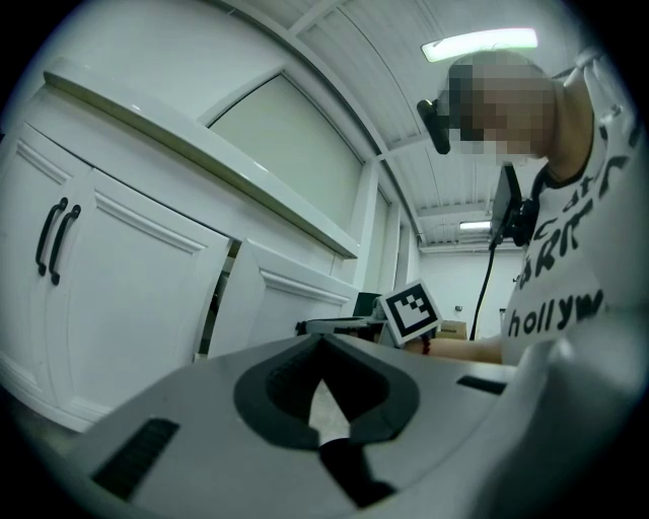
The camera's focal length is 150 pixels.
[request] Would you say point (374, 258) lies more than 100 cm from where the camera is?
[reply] yes
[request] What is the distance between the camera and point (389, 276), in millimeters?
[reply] The camera is 2292 mm from point (389, 276).
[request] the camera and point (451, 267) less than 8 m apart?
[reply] yes
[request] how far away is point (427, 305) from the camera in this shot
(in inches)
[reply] I'd estimate 6.5 in.
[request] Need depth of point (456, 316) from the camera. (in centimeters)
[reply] Around 296.4 cm.
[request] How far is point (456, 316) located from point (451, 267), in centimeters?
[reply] Somewhere around 130.8 cm.
